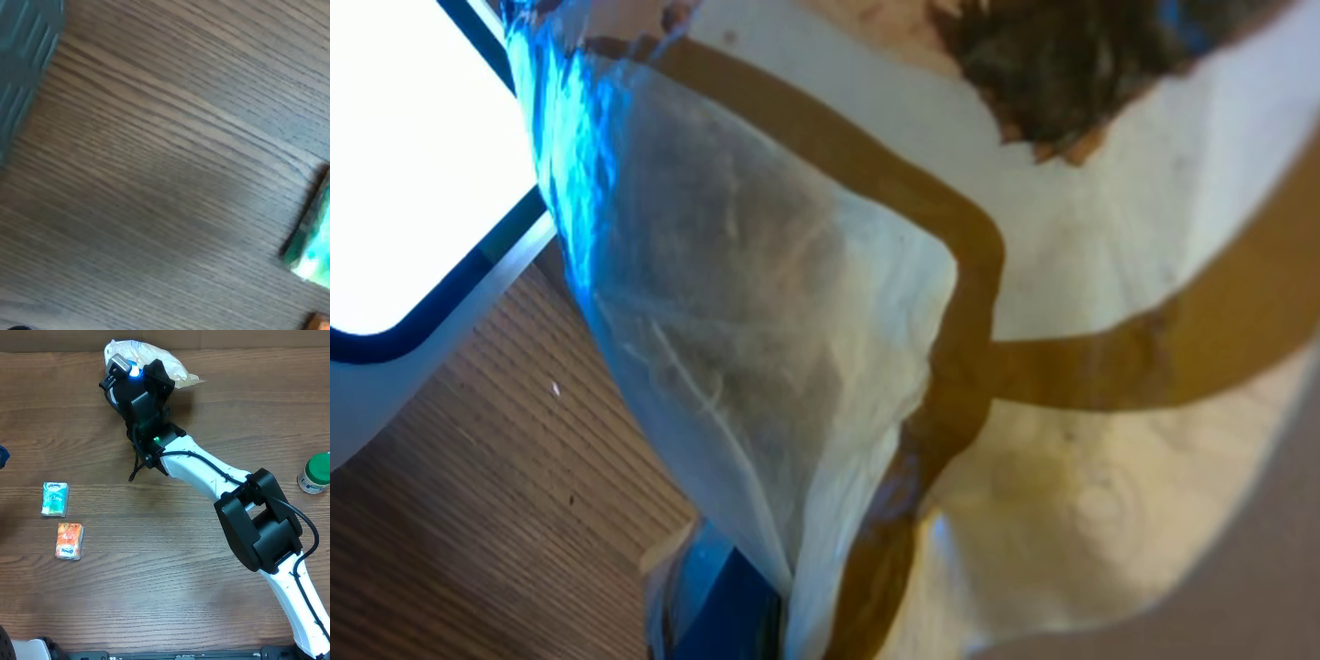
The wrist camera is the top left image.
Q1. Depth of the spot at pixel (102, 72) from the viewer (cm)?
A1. Close to 31 cm.

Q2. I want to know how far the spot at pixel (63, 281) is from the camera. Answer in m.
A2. 0.32 m.

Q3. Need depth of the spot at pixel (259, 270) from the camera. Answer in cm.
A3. That's 31 cm.

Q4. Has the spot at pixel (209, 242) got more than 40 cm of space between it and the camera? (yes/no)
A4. No.

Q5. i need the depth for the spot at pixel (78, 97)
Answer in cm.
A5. 32 cm, roughly.

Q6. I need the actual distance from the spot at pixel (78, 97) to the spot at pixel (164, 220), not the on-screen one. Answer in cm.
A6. My estimate is 9 cm.

